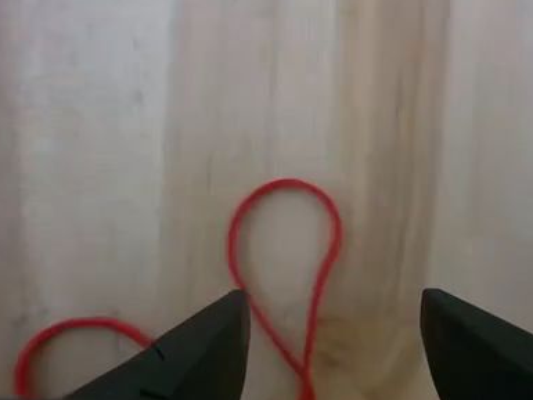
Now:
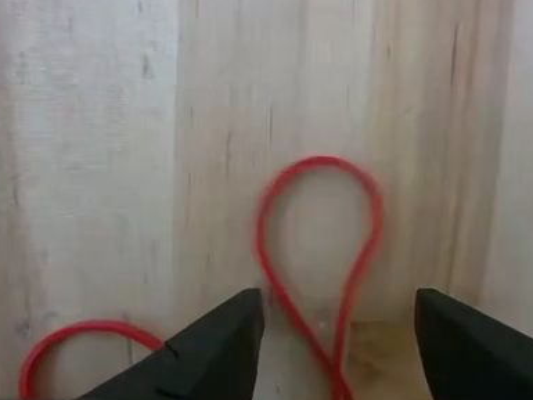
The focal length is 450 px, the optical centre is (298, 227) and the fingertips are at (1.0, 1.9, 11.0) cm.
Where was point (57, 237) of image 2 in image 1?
[55, 242]
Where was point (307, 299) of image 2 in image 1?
[273, 300]
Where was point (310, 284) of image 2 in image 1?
[277, 287]
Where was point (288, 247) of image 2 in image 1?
[257, 255]
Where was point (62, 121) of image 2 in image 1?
[64, 141]
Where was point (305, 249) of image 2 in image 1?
[272, 258]
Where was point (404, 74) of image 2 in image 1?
[358, 109]
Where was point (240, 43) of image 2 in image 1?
[221, 79]
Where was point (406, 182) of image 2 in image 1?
[360, 200]
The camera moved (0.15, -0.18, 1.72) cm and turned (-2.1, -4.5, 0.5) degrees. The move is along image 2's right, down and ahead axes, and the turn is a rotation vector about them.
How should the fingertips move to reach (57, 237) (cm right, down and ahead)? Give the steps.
Match in image 1: (55, 242)
Lens distortion: small
Corrected for the turn = (55, 242) rotated by (2.1, 4.5, -0.5) degrees = (99, 227)
Shift in x = 99 - 57 = 42 px
Pixels from centre = 99 - 298 = -199 px
Depth = (focal length * move right - pixels from centre * move ahead) / shift = (450 * 0.15 - (-199) * 1.72) / 42 = (67.5 - (-342.28)) / 42 = 409.78 / 42 = 9.8 cm
Right of the camera = (x - centre x) * depth / focal length = (57 - 298) * 9.8 / 450 = -5.2 cm
Down from the camera = (y - centre y) * depth / focal length = (237 - 227) * 9.8 / 450 = 0.2 cm
From the fingertips = (right, down, depth) - fingertips = (-5.2, 0.2, 9.8) - (1.0, 1.9, 11.0) = (-6.2, -1.7, -1.2) cm
If I closed now, would that point be between the fingertips? no
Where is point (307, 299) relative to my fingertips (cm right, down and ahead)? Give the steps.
Match in image 1: (273, 300)
Lens distortion: small
Corrected for the turn = (273, 300) rotated by (2.1, 4.5, -0.5) degrees = (309, 283)
Shift in y = 283 - 299 = -16 px
Pixels from centre = 283 - 227 = 56 px
Depth = (focal length * move down - pixels from centre * move ahead) / shift = (450 * (-0.18) - 56 * 1.72) / (-16) = (-81 - 96.32) / (-16) = -177.32 / (-16) = 11.1 cm
Right of the camera = (x - centre x) * depth / focal length = (307 - 298) * 11.1 / 450 = 0.2 cm
Down from the camera = (y - centre y) * depth / focal length = (299 - 227) * 11.1 / 450 = 1.8 cm
From the fingertips = (right, down, depth) - fingertips = (0.2, 1.8, 11.1) - (1.0, 1.9, 11.0) = (-0.8, -0.1, 0.1) cm
If I closed now, would that point be between the fingertips? yes
